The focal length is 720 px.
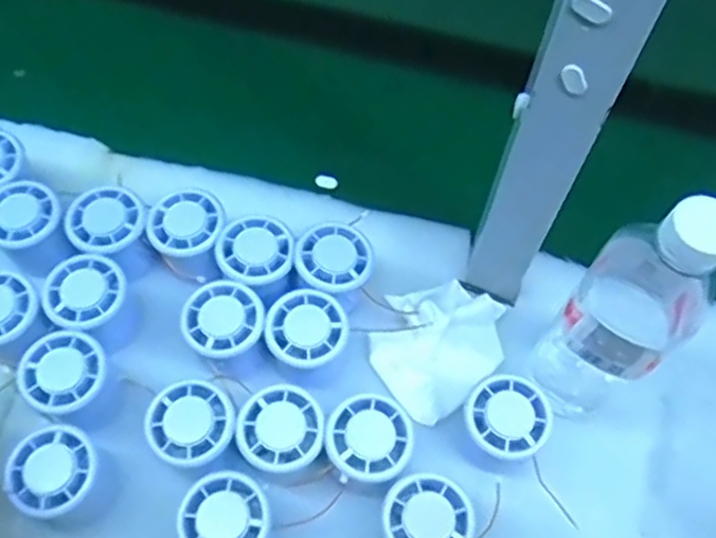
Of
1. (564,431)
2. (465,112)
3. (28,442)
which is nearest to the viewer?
(28,442)

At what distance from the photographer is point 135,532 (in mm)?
480

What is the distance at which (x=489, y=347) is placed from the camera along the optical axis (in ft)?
1.774

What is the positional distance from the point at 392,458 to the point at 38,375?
236mm

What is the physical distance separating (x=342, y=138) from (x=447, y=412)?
293mm

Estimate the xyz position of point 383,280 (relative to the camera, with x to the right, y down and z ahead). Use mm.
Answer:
(21, 9, 576)

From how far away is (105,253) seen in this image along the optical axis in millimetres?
512

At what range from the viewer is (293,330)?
0.486 metres

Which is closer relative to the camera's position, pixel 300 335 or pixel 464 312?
pixel 300 335

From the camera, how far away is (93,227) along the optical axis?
1.707ft

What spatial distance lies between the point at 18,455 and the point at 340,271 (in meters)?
0.236

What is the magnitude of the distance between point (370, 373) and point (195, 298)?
138 millimetres

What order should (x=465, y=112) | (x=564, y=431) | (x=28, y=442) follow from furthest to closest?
(x=465, y=112), (x=564, y=431), (x=28, y=442)

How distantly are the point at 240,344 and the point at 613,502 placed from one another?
275mm

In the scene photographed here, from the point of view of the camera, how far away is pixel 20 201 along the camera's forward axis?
1.733 feet

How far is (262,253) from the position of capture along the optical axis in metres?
0.513

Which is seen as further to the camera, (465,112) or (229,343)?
(465,112)

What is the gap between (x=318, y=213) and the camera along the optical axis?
58.7 centimetres

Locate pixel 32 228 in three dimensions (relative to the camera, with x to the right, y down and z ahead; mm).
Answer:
(-236, -30, 522)

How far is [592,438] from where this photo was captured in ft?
1.641

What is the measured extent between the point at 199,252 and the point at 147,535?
0.639 feet

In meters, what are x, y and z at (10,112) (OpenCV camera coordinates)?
(-0.355, -0.159, 0.733)
